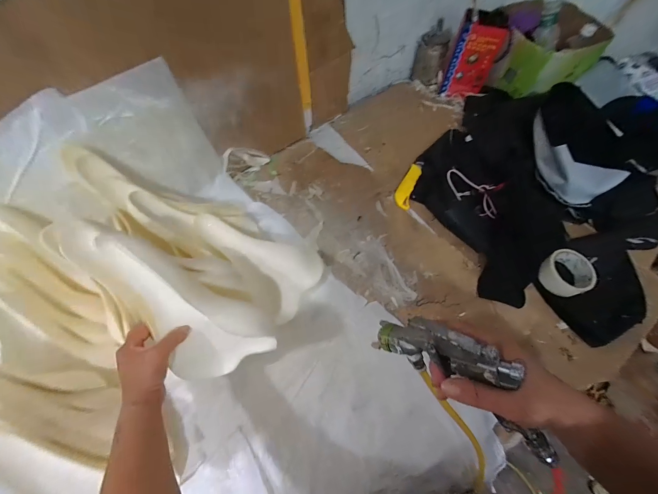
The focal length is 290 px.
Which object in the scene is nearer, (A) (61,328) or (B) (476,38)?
(A) (61,328)

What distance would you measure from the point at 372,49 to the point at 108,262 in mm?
801

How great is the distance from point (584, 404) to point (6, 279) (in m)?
0.767

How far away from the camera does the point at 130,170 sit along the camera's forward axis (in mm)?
572

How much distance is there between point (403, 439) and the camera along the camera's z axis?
0.497 meters

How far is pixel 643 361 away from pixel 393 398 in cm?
113.3

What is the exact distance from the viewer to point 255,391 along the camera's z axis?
534 millimetres

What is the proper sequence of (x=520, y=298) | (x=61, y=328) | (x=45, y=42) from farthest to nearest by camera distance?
(x=520, y=298) → (x=61, y=328) → (x=45, y=42)

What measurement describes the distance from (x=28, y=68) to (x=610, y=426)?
0.783 metres

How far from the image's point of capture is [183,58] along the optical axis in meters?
0.528

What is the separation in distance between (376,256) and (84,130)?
0.585 meters

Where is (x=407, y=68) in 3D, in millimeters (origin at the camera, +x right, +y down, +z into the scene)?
(252, -572, 920)

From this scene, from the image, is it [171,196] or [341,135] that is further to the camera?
[341,135]

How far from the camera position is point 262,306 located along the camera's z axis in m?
0.552

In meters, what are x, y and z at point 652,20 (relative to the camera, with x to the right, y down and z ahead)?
(0.988, -0.690, 0.874)

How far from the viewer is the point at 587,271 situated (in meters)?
0.583

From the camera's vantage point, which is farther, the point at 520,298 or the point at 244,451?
the point at 520,298

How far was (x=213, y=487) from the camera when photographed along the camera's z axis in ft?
1.538

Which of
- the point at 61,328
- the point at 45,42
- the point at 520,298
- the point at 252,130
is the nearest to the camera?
the point at 45,42

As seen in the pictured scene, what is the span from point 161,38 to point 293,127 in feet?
1.042

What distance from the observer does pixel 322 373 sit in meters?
0.553

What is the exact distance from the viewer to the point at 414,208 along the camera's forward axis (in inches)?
27.74

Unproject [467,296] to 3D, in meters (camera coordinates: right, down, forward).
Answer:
(0.282, 0.100, 0.582)
